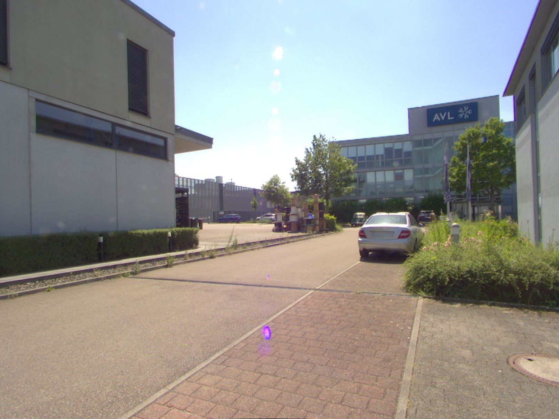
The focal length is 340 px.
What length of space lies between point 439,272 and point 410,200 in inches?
1678

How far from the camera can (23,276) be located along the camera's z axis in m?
7.48

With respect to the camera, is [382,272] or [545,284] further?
[382,272]

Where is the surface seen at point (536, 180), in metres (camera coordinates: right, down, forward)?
(13.19, -1.43, 18.13)

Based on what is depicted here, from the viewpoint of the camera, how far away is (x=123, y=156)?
40.7 ft

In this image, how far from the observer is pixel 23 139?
367 inches

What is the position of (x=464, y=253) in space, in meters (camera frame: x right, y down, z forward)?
(3.49, 0.80, 6.57)

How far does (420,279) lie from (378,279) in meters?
1.21

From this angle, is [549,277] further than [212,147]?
No

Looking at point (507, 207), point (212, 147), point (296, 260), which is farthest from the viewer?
point (507, 207)

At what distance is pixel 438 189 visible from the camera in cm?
4625

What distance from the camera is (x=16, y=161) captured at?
9.16m

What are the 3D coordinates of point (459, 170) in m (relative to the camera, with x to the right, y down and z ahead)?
(18.32, -3.78, 35.74)

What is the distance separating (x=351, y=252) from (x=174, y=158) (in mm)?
8434

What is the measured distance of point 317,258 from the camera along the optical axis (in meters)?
11.6

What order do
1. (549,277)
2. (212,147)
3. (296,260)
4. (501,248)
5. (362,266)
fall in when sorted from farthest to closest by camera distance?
(212,147) > (296,260) > (362,266) > (501,248) > (549,277)

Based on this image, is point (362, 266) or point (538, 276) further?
point (362, 266)

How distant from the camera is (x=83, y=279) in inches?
311

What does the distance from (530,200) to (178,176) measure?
1872cm

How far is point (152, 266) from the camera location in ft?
32.6

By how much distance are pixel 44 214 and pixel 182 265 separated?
165 inches

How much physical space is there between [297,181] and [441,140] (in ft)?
63.4

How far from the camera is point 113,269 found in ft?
29.7
